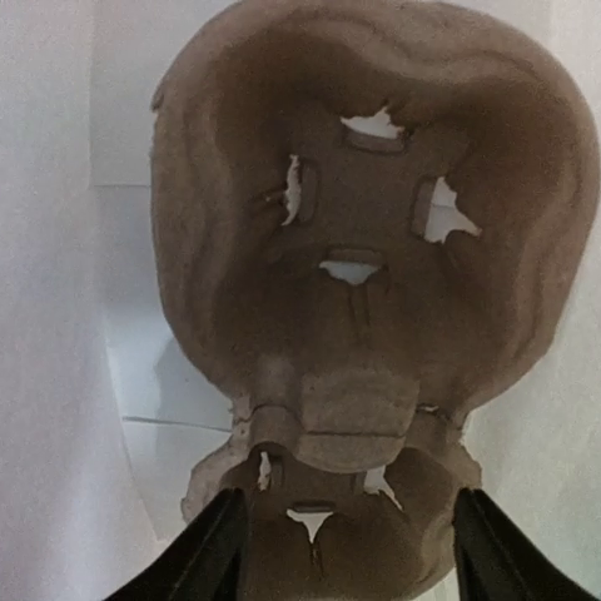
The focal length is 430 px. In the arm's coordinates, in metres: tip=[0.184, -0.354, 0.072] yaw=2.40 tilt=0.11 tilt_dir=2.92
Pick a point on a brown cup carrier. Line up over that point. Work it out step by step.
Brown cup carrier: at (349, 381)
Going straight down, the gripper lands at: (344, 448)
Offset right in the picture: about 0.002 m
Offset up in the picture: about 0.022 m
Picture right, in the arm's axes = (cos(yaw), sin(yaw)) = (cos(2.40), sin(2.40)) = (-0.737, 0.675)
Picture up, in the arm's axes = (-sin(yaw), cos(yaw)) = (-0.675, -0.737)
Move = offset right * picture right + offset up * picture up = 0.002 * (-0.737, 0.675) + 0.022 * (-0.675, -0.737) = (-0.016, -0.015) m
Target = tip + move = (0.184, -0.354) + (-0.016, -0.015) = (0.168, -0.369) m
Length of the move = sqrt((-0.016)^2 + (-0.015)^2) = 0.022 m
Lined up before the move (within 0.02 m)? 0.022 >= 0.02, so no
